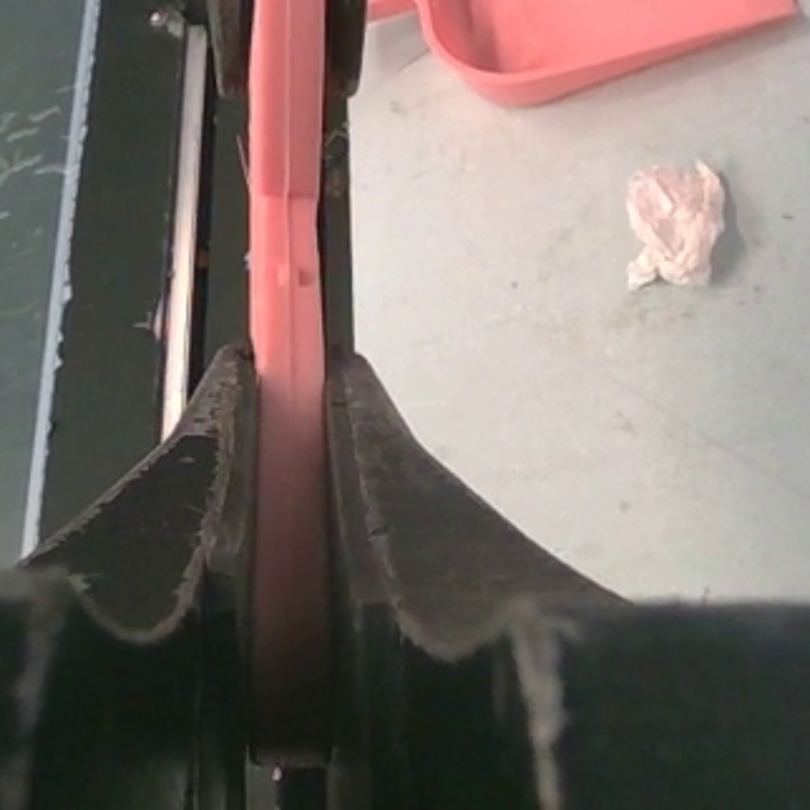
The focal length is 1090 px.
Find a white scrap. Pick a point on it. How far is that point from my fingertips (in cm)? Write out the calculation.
Where the fingertips would meet: pixel (294, 378), depth ≈ 14.9 cm
White scrap: pixel (677, 192), depth ≈ 36.2 cm
Ahead = object depth - fingertip depth = 36.2 - 14.9 = 21.3 cm
Right of the fingertips ≈ 12.6 cm
Down from the fingertips ≈ -3.8 cm
Straight-line distance = sqrt(ahead^2 + right^2 + down^2) = sqrt(21.3^2 + 12.6^2 + (-3.8)^2) = 25.0 cm
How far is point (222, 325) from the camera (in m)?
0.450
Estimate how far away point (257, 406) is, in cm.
12.1
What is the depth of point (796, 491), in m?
0.316
